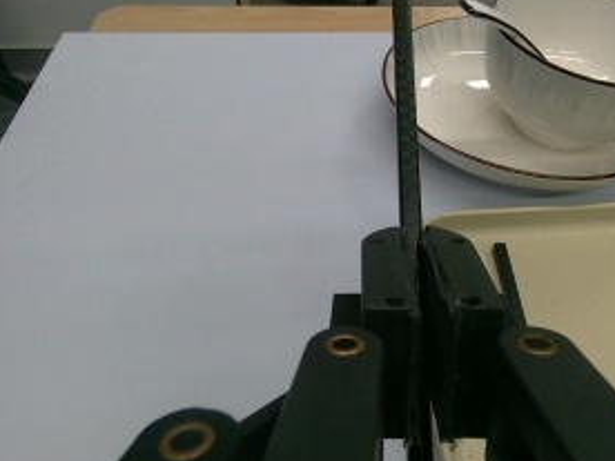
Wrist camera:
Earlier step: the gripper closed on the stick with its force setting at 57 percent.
I'm trying to figure out if the point at (67, 23) or the point at (582, 47) is closer to the camera. Which?
the point at (582, 47)
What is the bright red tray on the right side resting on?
The tray on the right is cream or beige rather than red, and it rests on the white tabletop.
Could you estimate how far the point at (125, 397) is from the camera? Roughly is fine.
20 cm
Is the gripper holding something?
Yes, a thin dark stick is held between its jaws.
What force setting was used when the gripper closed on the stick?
The force setting was 57 percent.
What is the depth value of the point at pixel (591, 65)? Roughly is fine.
29 cm
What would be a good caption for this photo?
A black robot gripper holds a thin dark stick above a table set with pale dishes and a tray.
